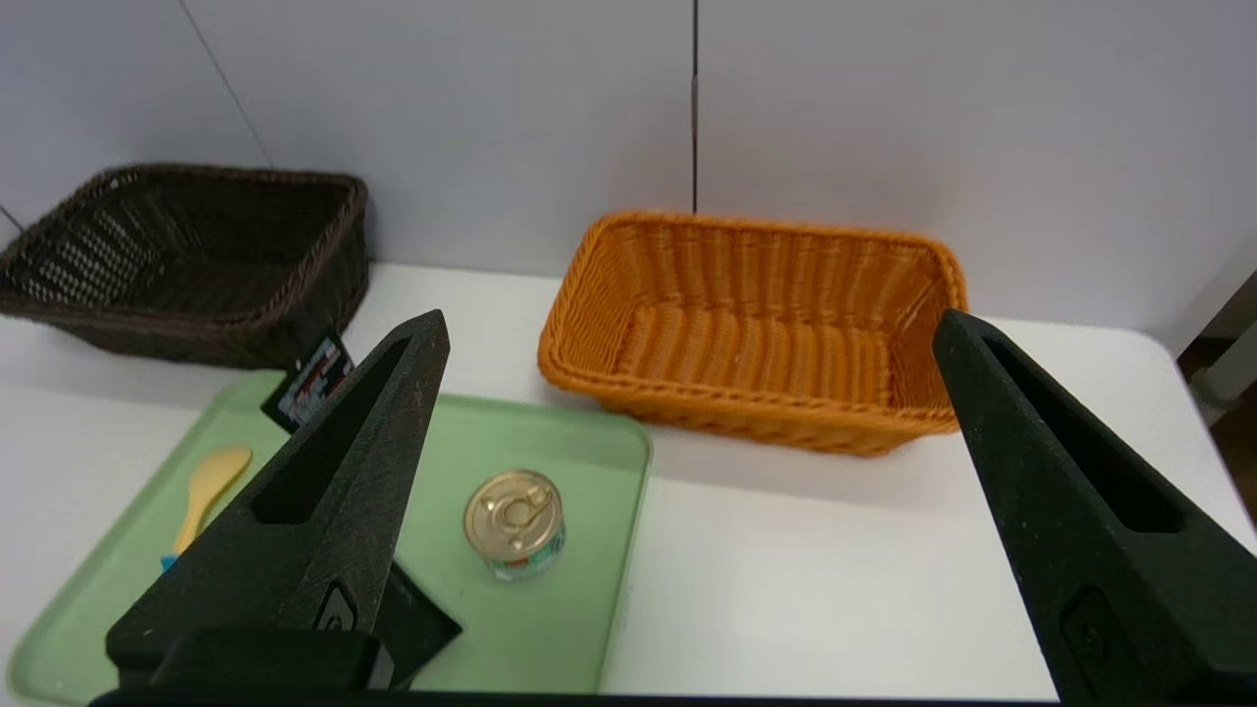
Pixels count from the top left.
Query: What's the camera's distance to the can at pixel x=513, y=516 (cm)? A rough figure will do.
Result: Approximately 42 centimetres.
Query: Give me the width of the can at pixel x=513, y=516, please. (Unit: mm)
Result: Around 64 millimetres across.
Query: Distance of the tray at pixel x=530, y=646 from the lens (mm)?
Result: 396 millimetres from the camera.
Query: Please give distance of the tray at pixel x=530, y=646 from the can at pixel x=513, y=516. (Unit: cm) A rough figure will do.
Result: Somewhere around 8 centimetres.
